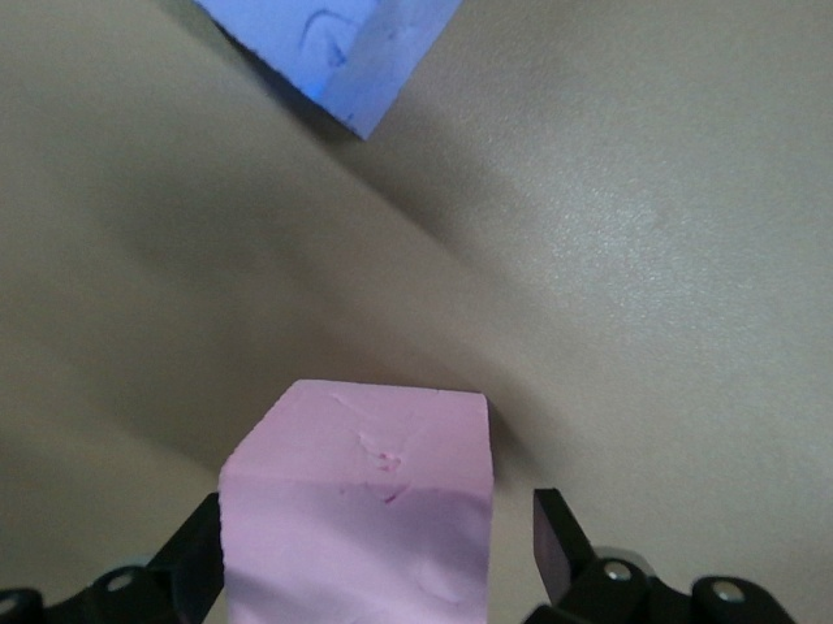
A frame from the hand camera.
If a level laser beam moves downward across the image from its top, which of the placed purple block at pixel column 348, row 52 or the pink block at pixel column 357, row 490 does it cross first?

The placed purple block.

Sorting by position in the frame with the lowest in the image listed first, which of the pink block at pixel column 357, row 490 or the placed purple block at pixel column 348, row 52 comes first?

The pink block.

